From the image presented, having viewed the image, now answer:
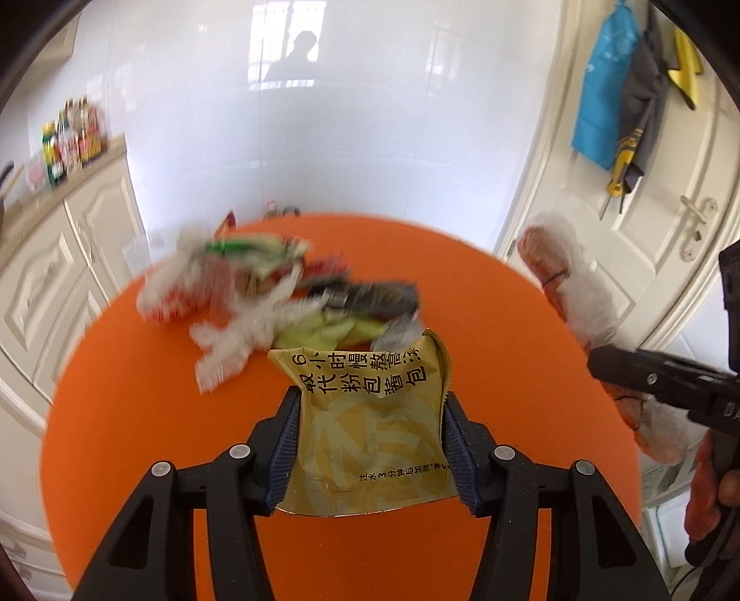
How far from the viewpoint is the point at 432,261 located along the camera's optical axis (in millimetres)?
356

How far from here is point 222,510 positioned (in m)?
0.048

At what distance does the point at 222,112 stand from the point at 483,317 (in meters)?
1.021

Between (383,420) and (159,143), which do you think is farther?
(159,143)

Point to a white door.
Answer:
[657,222]

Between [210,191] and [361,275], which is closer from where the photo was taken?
[361,275]

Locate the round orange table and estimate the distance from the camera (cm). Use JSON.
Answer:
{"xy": [139, 439], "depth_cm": 15.5}

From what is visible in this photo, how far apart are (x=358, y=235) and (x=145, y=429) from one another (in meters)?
0.332

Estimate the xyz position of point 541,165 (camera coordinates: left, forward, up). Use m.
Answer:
(-0.811, 1.091, 0.730)

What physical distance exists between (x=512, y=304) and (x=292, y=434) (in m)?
0.306

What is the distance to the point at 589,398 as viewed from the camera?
0.752ft

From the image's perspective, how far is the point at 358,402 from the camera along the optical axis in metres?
0.106

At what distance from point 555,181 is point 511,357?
1.235m

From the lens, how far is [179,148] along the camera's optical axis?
0.739m

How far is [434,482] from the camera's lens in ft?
0.319

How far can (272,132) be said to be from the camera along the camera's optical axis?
826 millimetres

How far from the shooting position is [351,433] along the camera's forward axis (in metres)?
0.103

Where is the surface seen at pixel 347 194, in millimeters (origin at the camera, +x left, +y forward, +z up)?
(100, 1091, 487)

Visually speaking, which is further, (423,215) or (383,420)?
(423,215)

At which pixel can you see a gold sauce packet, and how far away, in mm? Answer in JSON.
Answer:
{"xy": [375, 430], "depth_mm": 104}
